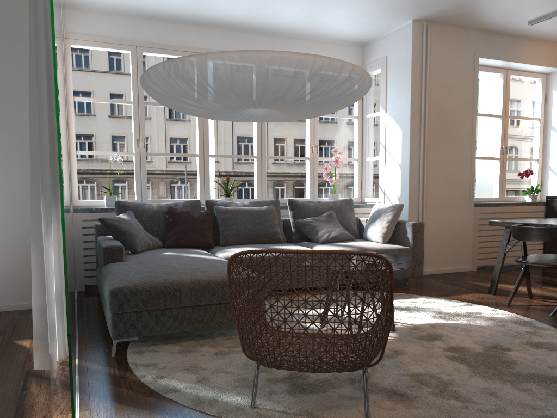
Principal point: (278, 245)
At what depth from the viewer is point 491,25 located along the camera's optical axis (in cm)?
535

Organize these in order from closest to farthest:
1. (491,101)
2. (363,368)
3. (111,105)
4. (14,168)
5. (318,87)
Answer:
(363,368) < (318,87) < (14,168) < (491,101) < (111,105)

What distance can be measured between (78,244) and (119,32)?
2206 millimetres

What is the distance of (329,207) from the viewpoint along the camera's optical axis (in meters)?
5.33

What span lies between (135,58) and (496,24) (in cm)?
395

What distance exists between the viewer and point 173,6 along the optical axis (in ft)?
15.6

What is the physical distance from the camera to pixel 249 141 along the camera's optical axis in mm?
54902

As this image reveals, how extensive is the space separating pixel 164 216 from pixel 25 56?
67.5 inches

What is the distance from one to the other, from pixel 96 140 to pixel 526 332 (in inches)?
2374

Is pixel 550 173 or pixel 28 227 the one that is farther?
pixel 550 173

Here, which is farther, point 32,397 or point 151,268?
point 151,268

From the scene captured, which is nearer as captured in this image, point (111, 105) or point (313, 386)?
point (313, 386)

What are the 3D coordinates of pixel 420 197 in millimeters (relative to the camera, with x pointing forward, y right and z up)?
(5386, 1593, 530)

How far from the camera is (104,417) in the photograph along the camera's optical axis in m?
2.02

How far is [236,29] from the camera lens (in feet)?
17.7

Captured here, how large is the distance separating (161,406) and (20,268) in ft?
8.09

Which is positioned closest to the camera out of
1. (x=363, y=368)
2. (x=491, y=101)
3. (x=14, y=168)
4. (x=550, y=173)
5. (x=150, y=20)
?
(x=363, y=368)

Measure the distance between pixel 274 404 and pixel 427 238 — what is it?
391cm

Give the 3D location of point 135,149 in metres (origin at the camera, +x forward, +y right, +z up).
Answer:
(5.09, -1.52, 1.01)

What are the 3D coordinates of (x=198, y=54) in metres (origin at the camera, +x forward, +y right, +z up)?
(2.46, -0.41, 0.97)

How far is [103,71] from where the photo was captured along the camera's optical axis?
5641 cm

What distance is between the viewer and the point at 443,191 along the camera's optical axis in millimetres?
5544

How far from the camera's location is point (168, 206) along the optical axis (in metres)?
4.70
